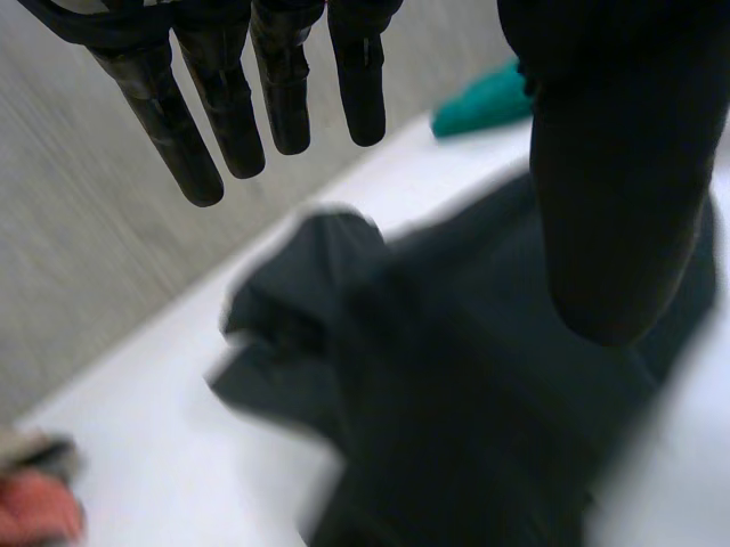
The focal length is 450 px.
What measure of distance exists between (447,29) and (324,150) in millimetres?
457

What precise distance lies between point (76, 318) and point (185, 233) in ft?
0.643

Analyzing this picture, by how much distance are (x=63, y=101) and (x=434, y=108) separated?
0.717 metres

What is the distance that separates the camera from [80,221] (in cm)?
62.5

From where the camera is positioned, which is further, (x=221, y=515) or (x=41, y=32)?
(x=41, y=32)

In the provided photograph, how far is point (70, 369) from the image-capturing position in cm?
63.1

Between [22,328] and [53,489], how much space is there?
362mm

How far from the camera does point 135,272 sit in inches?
26.48

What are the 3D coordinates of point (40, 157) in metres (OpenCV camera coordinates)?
(-0.434, -0.160, 0.592)

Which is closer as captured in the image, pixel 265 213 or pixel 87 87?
pixel 87 87

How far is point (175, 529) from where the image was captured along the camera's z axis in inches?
11.03

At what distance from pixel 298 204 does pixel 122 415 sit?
48.3 cm

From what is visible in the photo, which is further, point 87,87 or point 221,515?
point 87,87

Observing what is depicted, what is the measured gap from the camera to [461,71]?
3.482 ft

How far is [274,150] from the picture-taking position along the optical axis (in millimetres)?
791

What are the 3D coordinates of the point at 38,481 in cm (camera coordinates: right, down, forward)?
(-24.3, 15.1, 32.8)

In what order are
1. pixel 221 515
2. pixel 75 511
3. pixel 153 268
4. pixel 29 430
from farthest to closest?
pixel 153 268 → pixel 29 430 → pixel 75 511 → pixel 221 515

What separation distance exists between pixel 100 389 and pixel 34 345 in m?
0.142

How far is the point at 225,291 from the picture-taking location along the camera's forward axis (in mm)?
630

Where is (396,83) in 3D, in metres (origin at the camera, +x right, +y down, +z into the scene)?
(0.064, -0.411, 0.945)

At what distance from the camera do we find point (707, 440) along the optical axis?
0.188 meters

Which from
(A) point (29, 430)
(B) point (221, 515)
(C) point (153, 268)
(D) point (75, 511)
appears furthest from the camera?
(C) point (153, 268)

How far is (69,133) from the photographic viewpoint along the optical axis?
0.609 m
